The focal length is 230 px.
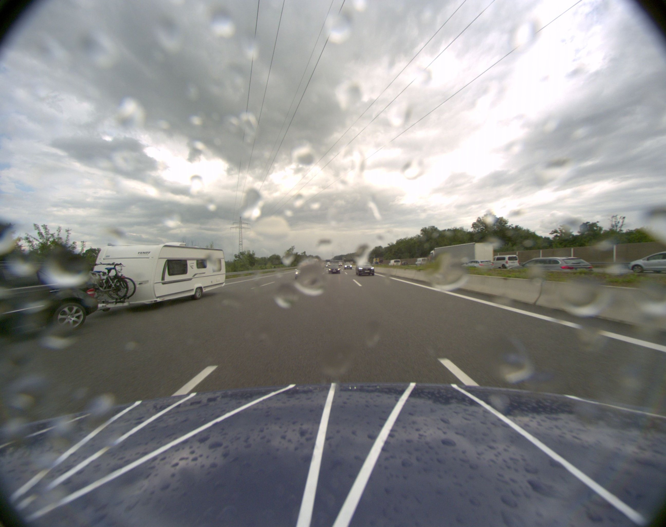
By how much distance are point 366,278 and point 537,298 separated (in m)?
17.1

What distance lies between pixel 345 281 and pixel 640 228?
52.8 m

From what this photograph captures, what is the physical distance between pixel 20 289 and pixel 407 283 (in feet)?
56.4

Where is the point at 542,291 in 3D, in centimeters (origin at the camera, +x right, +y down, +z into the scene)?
(665, 81, 749)

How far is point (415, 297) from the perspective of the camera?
1069 cm

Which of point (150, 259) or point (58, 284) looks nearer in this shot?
point (58, 284)

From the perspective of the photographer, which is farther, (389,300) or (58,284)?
(389,300)

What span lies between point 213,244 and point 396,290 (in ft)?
95.8

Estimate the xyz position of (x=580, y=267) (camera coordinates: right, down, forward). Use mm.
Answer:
(13236, 92, 12600)

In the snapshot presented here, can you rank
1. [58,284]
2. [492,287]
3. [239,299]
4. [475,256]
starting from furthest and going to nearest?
[475,256] > [239,299] > [492,287] > [58,284]

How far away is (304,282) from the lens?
20060mm

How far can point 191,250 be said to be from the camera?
10605 millimetres

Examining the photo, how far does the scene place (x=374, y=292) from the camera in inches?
504

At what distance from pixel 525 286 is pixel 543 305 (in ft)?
3.35

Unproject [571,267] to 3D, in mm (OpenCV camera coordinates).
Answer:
(13071, 92, 12881)

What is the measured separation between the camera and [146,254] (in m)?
8.89

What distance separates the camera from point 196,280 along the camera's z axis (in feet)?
35.9

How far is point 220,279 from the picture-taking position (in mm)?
13195

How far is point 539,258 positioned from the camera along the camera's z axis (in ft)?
128

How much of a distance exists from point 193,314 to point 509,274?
15.0 m

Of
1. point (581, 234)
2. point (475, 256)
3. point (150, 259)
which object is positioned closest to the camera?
point (150, 259)

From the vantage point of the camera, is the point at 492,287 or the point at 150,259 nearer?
the point at 150,259

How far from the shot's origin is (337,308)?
870 centimetres
